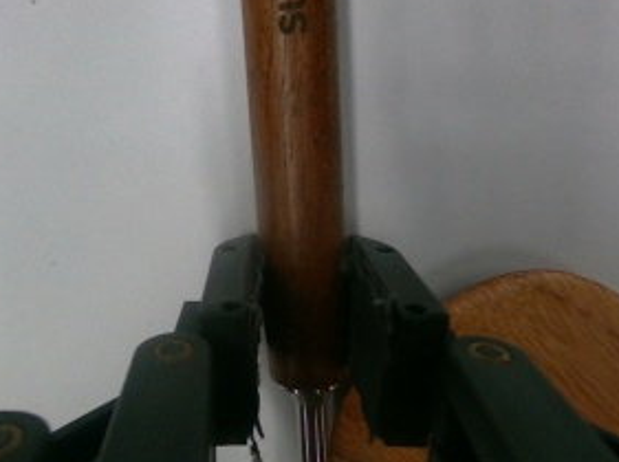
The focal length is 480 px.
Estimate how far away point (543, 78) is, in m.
0.100
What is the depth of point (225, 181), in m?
0.109
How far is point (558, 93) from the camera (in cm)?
10.1
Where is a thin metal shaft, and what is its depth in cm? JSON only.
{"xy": [316, 454], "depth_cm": 9.7}
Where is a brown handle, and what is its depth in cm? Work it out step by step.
Position in the image: (296, 157)
Edges: (255, 191), (341, 187)
Size in pixels = √((341 − 255)² + (191 − 187)²) = 86 px
Actual size ≈ 1.5 cm
Distance from the camera = focal length × actual size / size in pixels = 480 × 1.5 / 86 = 8.4 cm
